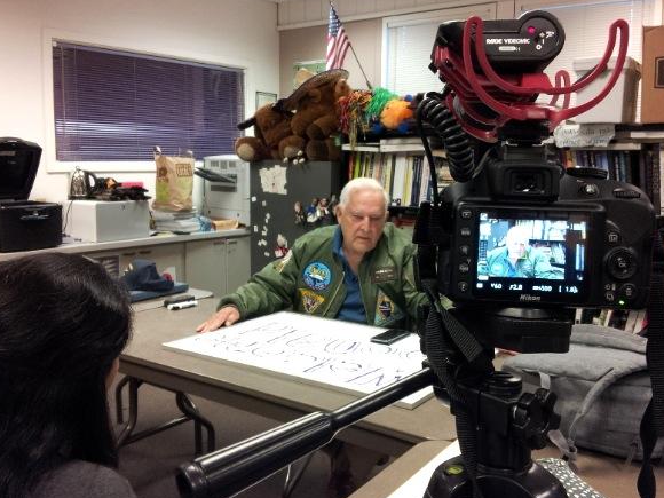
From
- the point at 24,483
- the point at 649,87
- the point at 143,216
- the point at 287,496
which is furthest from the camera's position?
the point at 143,216

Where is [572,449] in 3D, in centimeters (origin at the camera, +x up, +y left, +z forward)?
(-38, -46, 121)

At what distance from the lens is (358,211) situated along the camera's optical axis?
7.65 ft

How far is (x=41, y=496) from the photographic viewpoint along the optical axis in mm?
817

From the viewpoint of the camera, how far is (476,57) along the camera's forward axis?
0.63 m

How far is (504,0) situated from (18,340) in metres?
4.33

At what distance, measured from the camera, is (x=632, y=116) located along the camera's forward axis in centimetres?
304

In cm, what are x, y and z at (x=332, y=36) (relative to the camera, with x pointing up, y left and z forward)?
(152, 0, 451)

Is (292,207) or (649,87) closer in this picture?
(649,87)

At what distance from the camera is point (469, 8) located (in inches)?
180

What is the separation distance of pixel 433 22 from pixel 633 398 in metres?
4.07

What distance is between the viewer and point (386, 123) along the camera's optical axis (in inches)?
149

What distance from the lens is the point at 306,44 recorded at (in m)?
5.43

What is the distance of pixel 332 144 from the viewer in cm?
413

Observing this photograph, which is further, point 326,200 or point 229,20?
point 229,20

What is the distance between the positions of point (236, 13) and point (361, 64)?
1112 mm

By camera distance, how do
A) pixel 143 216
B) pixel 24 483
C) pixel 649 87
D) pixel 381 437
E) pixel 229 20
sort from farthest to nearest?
pixel 229 20
pixel 143 216
pixel 649 87
pixel 381 437
pixel 24 483

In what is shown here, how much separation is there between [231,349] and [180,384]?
174 millimetres

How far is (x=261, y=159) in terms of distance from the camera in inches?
177

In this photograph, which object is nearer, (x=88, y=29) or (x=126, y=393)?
(x=126, y=393)

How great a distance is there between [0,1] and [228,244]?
209cm

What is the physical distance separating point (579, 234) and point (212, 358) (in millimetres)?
1344

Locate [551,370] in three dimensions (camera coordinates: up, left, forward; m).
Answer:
(-0.25, -0.45, 1.30)
